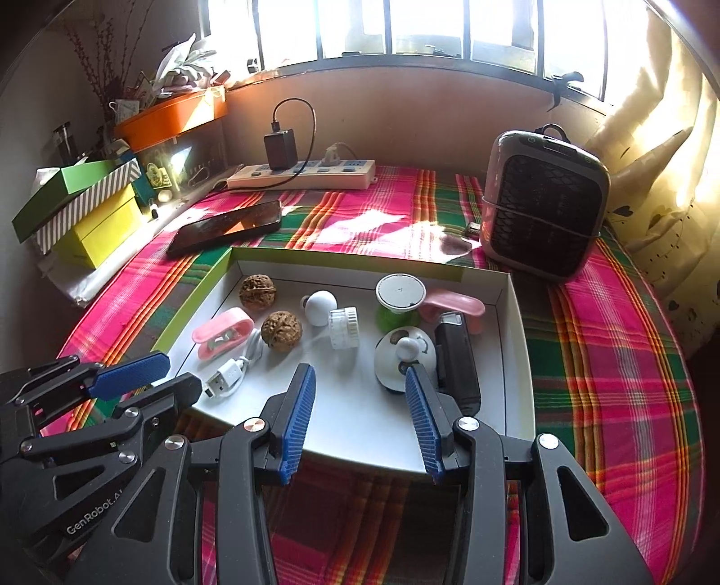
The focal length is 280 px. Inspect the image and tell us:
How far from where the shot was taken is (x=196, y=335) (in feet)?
0.565

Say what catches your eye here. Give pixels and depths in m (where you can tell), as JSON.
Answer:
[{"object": "clear jar", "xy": [344, 327]}, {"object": "white round gadget", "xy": [405, 360]}, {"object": "charger", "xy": [281, 150], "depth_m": 0.387}, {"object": "pink clip", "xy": [224, 338], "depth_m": 0.183}, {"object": "small heater", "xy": [542, 203], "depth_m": 0.184}, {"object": "green-and-white spool", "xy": [399, 299], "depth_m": 0.179}]

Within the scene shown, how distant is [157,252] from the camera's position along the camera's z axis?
1.029 feet

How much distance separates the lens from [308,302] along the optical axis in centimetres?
19.4

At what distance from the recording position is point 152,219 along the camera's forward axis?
0.413 m

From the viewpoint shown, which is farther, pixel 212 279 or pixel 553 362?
pixel 212 279

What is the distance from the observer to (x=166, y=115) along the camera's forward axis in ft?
1.082

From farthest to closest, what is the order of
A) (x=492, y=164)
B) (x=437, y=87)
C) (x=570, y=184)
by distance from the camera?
1. (x=437, y=87)
2. (x=492, y=164)
3. (x=570, y=184)

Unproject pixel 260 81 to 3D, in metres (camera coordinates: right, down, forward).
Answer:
(-0.214, -0.483, 0.436)

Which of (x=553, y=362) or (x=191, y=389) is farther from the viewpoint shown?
(x=553, y=362)

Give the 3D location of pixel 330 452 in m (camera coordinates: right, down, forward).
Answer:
(-0.016, 0.086, 0.142)

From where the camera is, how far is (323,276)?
23.2 cm

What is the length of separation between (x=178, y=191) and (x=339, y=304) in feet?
1.615

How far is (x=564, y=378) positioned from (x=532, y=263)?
0.112 meters

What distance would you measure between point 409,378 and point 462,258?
7.27 inches

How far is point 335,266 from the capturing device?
8.73 inches

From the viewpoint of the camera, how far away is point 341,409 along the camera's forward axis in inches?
6.36

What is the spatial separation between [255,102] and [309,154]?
18.4 centimetres
